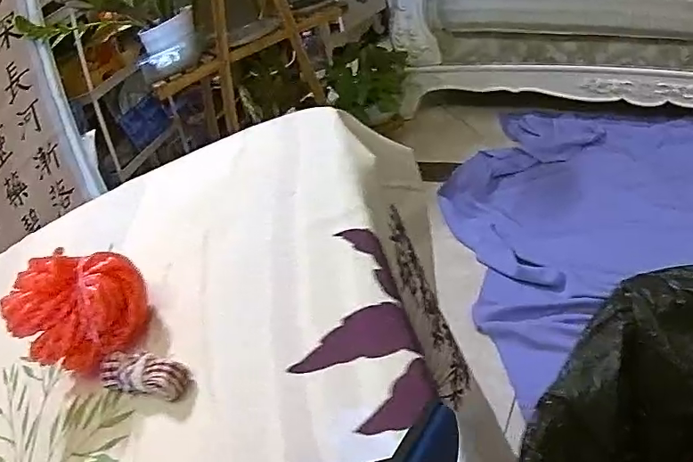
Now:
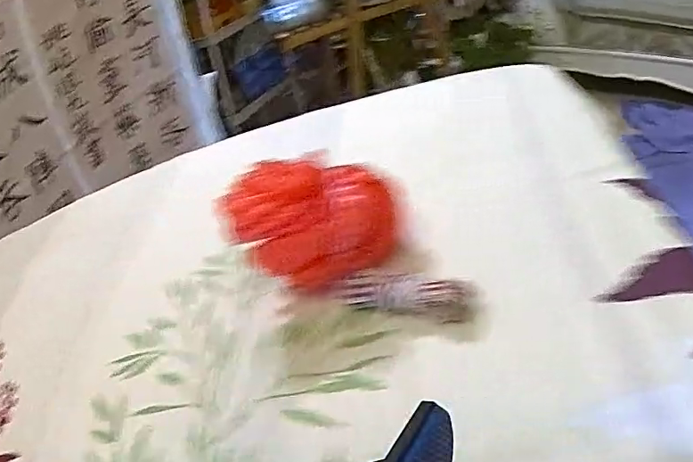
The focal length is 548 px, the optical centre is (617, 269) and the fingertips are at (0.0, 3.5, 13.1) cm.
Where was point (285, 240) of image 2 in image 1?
[50, 332]
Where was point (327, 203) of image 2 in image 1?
[76, 295]
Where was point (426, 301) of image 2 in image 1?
[149, 382]
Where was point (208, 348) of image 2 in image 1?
[23, 431]
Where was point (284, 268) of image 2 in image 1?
[55, 357]
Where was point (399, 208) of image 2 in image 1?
[137, 291]
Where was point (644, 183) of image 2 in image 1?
[373, 230]
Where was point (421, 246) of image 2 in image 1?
[165, 323]
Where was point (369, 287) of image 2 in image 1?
[116, 370]
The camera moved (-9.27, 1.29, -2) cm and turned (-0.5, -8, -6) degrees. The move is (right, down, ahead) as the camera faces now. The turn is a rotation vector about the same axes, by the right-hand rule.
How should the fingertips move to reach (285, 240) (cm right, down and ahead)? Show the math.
In image 1: (50, 332)
Lens distortion: too large to triangulate
Estimated depth ≈ 18.9 cm
Right of the camera ≈ -13.2 cm
Down from the camera ≈ -1.2 cm
Offset = (right, down, depth) - fingertips = (-13.2, -1.2, 18.9) - (0.0, 3.5, 13.1) = (-13.2, -4.7, 5.8) cm
Is that point where the fingertips would close? no
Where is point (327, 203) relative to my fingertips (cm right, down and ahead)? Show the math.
In image 1: (76, 295)
Lens distortion: too large to triangulate
Estimated depth ≈ 19.7 cm
Right of the camera ≈ -11.7 cm
Down from the camera ≈ -2.6 cm
Offset = (right, down, depth) - fingertips = (-11.7, -2.6, 19.7) - (0.0, 3.5, 13.1) = (-11.7, -6.1, 6.6) cm
Is that point where the fingertips would close? no
